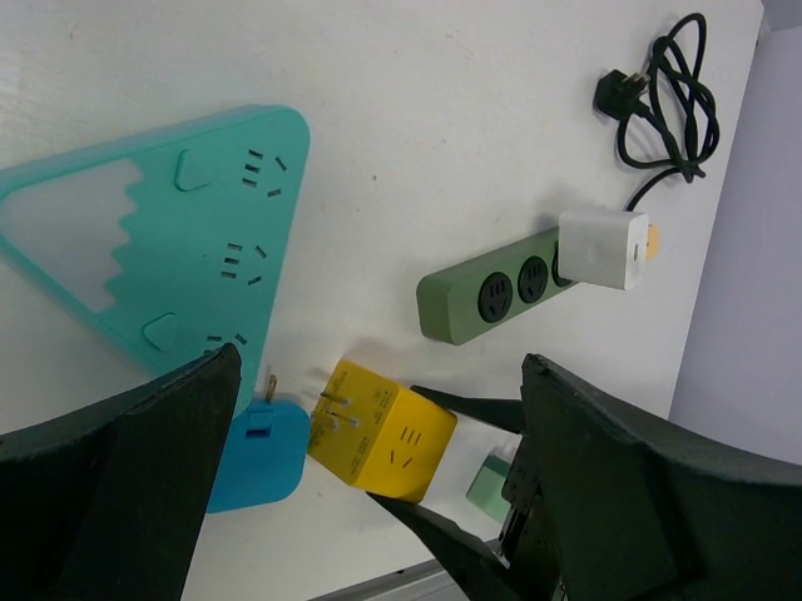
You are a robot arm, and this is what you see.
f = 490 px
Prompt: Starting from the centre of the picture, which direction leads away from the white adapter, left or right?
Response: Left.

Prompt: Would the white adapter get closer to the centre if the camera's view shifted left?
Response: No.

